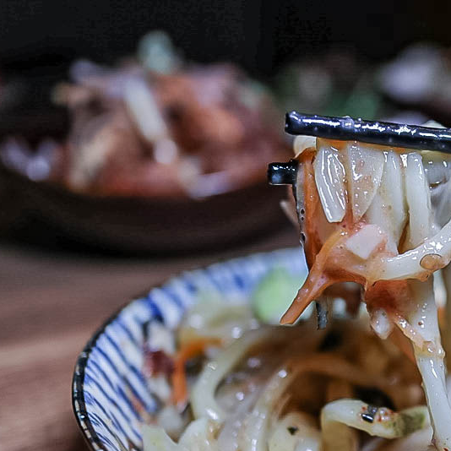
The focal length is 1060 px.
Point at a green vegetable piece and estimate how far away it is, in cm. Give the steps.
Position in the image: (274, 295)
Endpoints: (259, 319), (288, 273)
Span in pixels = √((288 − 259)² + (319 − 273)²) = 54 px
Real span ≈ 1.7 cm
Distance from the camera = focal length × real span ÷ span in pixels = 1060 × 1.7 ÷ 54 = 33.4 cm
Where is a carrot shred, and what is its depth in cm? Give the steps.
Position in the image: (179, 366)
Endpoints: (170, 402), (200, 338)
Span in pixels = √((200 − 170)² + (402 − 338)²) = 71 px
Real span ≈ 2.1 cm
Distance from the camera = focal length × real span ÷ span in pixels = 1060 × 2.1 ÷ 71 = 31.4 cm
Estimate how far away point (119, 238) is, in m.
0.415
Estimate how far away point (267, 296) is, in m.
0.333
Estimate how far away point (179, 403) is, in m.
0.301
